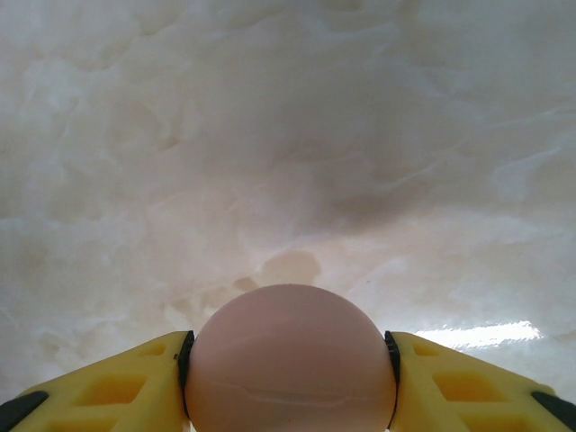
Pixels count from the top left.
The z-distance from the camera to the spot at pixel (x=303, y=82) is 0.130 m.
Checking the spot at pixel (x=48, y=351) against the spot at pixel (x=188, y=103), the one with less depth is the spot at pixel (x=188, y=103).
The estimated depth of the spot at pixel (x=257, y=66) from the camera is 0.133 m.
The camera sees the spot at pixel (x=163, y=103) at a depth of 0.147 m.
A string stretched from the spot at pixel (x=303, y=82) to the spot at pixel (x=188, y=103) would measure 0.048 m.
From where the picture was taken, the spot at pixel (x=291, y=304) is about 0.082 m away.
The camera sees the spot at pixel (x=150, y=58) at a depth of 0.144 m.
